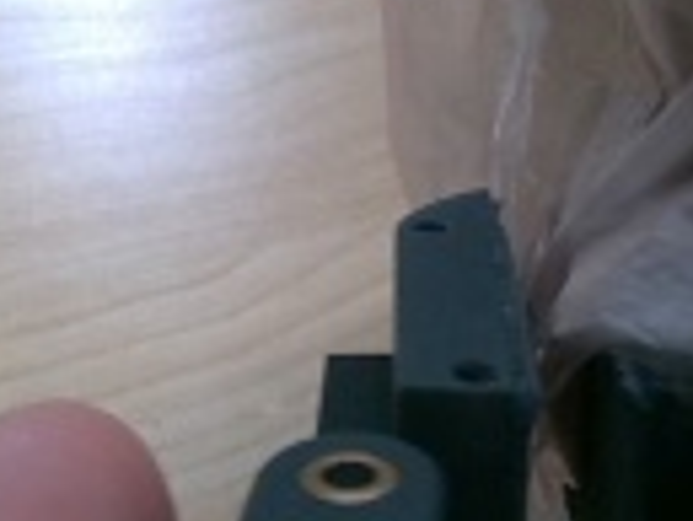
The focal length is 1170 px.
Of pixel <13, 61> and pixel <282, 421>, which has the smaller depth? Return JSON. -> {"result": "pixel <282, 421>"}
If I'm looking through this camera, how far away is pixel <394, 217> (cm)? Return JSON. -> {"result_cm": 23.7}
Is pixel <142, 196> nearer the camera than pixel <83, 24> is? Return JSON. -> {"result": true}
Pixel <13, 61> from pixel <282, 421>, distance (cm)? Return JSON. -> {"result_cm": 11.4}
From this vantage point, how far off is pixel <217, 142> (cm)? Return JSON. -> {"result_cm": 25.0}
